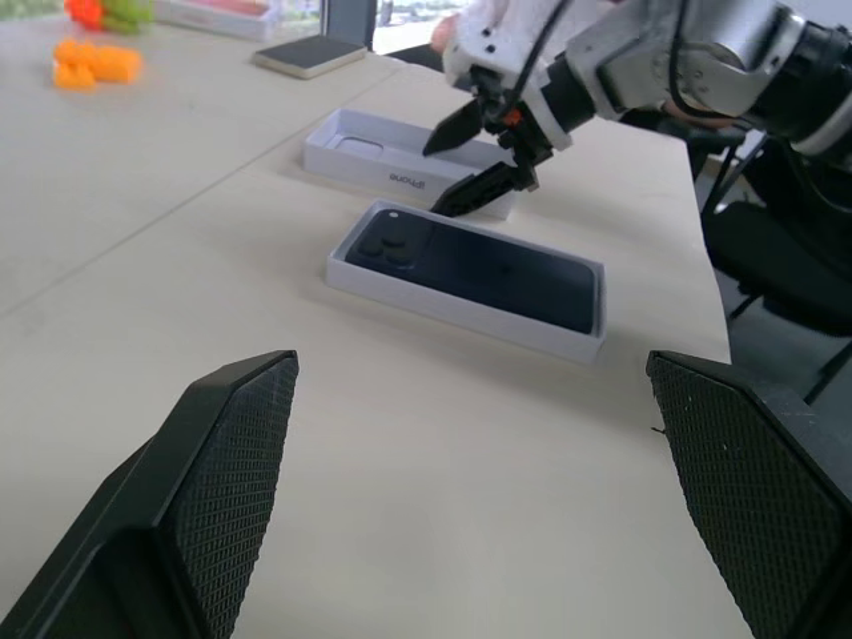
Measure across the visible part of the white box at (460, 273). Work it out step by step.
True span ~ 16.5 cm
Opposite edges: (345, 238), (606, 318)
Span in the image = sqrt((606 - 345)**2 + (318 - 238)**2) = 273 px
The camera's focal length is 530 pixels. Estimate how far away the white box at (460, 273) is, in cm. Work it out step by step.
Depth = focal length * true span / span in the image = 530 * 16.5 / 273 = 32.0 cm
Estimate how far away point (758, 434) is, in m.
0.071
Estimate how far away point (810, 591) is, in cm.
6.1
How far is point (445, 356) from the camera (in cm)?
28.4
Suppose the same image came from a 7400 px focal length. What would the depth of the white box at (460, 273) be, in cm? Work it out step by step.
Depth = focal length * true span / span in the image = 7400 * 16.5 / 273 = 447.3 cm
